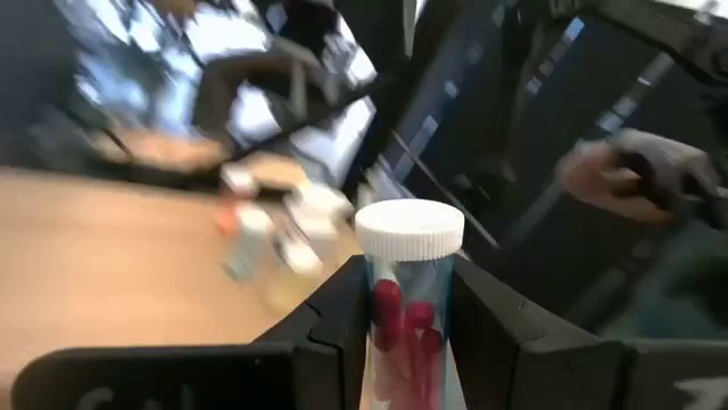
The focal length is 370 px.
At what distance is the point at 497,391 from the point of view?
0.217 feet

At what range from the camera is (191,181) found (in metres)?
0.410

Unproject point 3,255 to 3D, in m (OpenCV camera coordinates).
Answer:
(-0.252, 0.033, 0.254)

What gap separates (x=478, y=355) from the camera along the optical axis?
0.074m

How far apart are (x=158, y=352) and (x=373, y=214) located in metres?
0.064

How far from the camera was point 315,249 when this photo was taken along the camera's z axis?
1.156ft

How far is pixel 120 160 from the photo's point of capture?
1.378 ft

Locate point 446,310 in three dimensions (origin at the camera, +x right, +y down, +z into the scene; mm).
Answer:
(19, 24, 89)

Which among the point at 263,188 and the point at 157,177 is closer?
the point at 157,177

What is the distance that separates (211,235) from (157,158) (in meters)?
0.181

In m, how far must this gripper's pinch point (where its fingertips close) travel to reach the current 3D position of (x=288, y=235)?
0.248

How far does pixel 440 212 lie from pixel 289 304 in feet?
0.879

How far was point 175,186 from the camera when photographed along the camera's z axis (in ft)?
1.326

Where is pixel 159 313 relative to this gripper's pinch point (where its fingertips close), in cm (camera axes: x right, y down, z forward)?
(-16.3, 5.8, 15.9)

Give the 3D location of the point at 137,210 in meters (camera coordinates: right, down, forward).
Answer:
(-0.214, 0.001, 0.340)

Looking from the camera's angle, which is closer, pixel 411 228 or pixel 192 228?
pixel 411 228

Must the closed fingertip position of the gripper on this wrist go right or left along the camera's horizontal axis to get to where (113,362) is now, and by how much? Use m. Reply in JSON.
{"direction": "left", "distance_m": 0.035}

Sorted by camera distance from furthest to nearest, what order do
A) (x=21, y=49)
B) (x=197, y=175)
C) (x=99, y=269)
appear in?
(x=197, y=175)
(x=21, y=49)
(x=99, y=269)

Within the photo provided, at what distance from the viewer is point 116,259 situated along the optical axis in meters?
0.290

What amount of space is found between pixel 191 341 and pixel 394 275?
23.6cm

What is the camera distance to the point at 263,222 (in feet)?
1.029

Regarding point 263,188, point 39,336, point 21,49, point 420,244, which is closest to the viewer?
point 420,244

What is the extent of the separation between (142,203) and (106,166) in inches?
3.66

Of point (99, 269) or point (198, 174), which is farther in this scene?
point (198, 174)

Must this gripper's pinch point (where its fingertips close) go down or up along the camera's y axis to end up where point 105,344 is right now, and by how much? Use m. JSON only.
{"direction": "down", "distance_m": 0.069}

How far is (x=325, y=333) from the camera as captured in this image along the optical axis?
0.204 feet

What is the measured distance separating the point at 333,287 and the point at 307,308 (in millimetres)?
11
